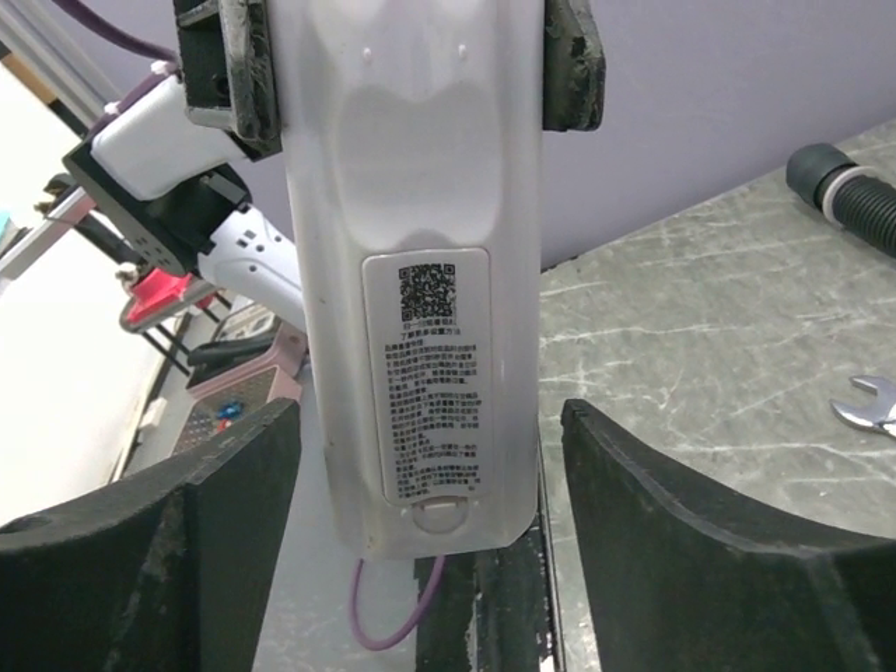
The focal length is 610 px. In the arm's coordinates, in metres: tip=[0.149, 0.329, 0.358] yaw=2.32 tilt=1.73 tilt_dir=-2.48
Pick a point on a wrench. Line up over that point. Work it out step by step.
Wrench: pixel (888, 416)
Going straight down, the gripper lands at: (428, 409)
Offset right in the picture ≈ 0.174 m
Offset up in the picture ≈ 0.189 m
Picture right, in the arm's axes = (cos(yaw), sin(yaw)) = (cos(2.32), sin(2.32)) = (-0.681, 0.732)
Picture up, in the arm's axes = (-sin(yaw), cos(yaw)) = (-0.732, -0.681)
Move = offset right × picture right + offset up × picture up = 0.174 × (-0.681, 0.732) + 0.189 × (-0.732, -0.681) = (-0.257, -0.001) m
Target = tip + move = (0.149, 0.329) + (-0.257, -0.001) = (-0.108, 0.328) m
Length of the move = √((-0.257)² + (-0.001)²) = 0.257 m
Lined up to begin with (within 0.02 m)? 0.257 ≥ 0.02, so no
